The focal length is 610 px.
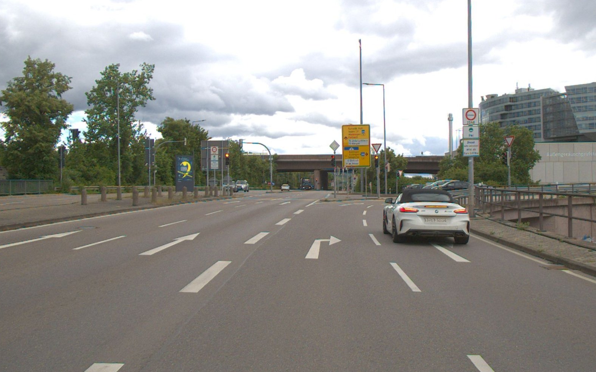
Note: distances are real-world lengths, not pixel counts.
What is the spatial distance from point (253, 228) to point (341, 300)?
11.0 m

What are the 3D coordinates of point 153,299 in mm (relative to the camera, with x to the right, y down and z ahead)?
(-1819, 1366, 7775)

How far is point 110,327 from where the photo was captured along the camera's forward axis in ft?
20.8

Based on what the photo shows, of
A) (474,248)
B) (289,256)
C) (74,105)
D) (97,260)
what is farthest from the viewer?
(74,105)

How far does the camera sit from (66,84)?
165ft

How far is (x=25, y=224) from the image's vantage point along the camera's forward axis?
17564 mm

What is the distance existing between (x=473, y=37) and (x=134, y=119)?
173 feet

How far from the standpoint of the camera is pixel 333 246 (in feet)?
45.9

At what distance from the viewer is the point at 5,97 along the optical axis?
4784 cm

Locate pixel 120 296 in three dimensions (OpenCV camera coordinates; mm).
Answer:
(-2254, 1348, 7848)

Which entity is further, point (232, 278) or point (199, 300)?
point (232, 278)

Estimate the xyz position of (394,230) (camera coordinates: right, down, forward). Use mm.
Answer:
(2456, 1065, 15367)

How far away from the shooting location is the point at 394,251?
1332 cm

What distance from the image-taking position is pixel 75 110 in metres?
49.7

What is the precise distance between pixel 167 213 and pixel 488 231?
1354cm

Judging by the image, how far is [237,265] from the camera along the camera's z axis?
10.7 meters

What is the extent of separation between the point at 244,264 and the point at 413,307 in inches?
162

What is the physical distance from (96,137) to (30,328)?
199 feet

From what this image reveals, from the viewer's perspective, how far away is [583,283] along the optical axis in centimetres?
925

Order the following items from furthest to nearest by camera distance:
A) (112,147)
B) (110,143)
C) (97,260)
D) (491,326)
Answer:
1. (112,147)
2. (110,143)
3. (97,260)
4. (491,326)

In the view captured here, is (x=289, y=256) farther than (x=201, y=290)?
Yes

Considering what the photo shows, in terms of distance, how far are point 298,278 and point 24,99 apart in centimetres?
4370
